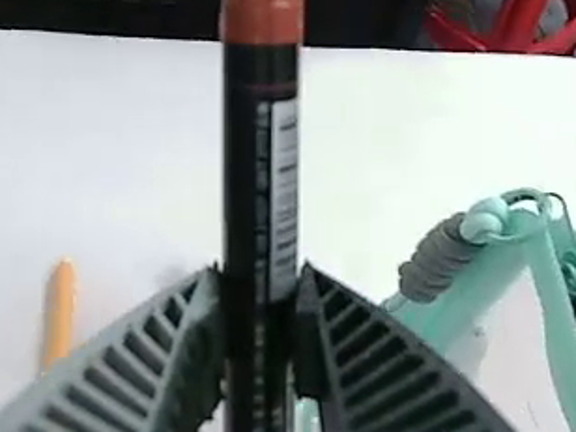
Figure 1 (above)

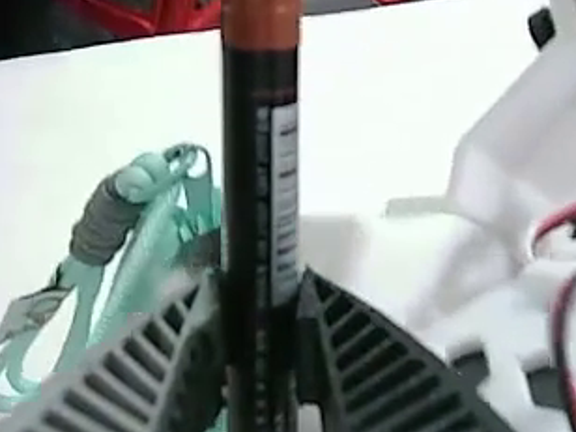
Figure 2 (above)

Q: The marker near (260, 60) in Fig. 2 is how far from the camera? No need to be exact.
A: 11 cm
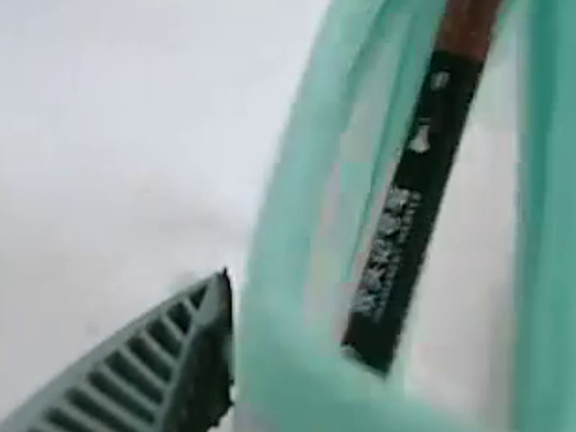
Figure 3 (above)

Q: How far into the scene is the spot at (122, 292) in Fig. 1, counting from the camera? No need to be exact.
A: 47 cm
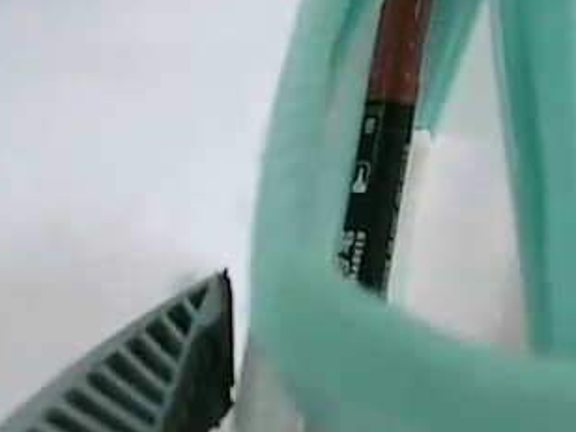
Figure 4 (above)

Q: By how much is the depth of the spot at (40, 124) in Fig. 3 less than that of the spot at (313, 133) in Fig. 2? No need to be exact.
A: 19 cm
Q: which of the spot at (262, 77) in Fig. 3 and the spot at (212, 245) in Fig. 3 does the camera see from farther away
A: the spot at (262, 77) in Fig. 3
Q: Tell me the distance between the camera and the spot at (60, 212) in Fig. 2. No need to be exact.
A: 47 cm
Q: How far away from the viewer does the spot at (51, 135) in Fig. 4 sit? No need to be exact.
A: 36 cm
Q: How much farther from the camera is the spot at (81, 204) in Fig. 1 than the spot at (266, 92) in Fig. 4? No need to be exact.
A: 11 cm
